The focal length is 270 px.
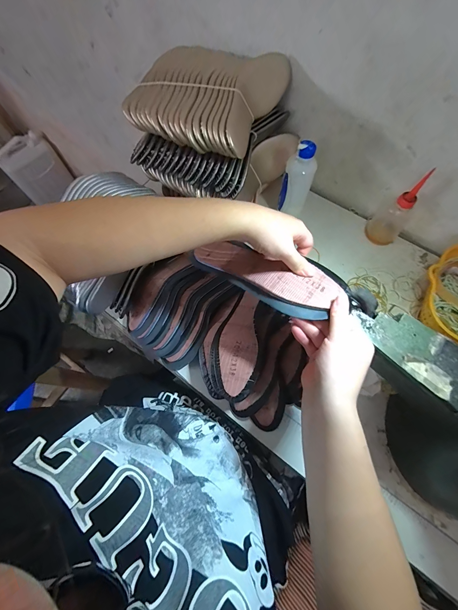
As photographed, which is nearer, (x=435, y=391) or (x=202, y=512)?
(x=202, y=512)

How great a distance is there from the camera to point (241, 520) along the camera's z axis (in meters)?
0.28

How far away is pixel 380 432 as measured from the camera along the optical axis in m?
0.46

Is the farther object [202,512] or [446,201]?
[446,201]

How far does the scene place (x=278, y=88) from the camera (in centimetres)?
46.5

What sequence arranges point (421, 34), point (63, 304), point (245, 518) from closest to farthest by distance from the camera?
point (245, 518), point (421, 34), point (63, 304)

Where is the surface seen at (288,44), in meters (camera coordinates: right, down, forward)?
(0.098, -0.429, 0.445)

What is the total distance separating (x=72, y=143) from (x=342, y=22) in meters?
1.39

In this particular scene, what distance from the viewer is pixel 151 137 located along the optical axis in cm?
48.2

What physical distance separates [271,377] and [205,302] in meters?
0.18

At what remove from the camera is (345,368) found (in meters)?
0.29

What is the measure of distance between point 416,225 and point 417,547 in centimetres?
55.5

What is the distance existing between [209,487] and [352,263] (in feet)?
1.60

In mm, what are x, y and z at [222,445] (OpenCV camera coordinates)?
(-10, 203, 392)

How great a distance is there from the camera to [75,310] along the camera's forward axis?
1.38 meters

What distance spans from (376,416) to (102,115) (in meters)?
1.28

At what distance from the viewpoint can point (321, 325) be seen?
34.0 cm

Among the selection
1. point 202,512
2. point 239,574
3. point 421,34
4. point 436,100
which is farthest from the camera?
point 436,100

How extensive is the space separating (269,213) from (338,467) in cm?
27.5

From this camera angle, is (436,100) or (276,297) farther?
(436,100)

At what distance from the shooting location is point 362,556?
9.43 inches

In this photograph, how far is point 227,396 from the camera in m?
0.42

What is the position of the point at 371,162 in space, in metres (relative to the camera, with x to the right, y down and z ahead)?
(0.275, -0.275, 0.523)
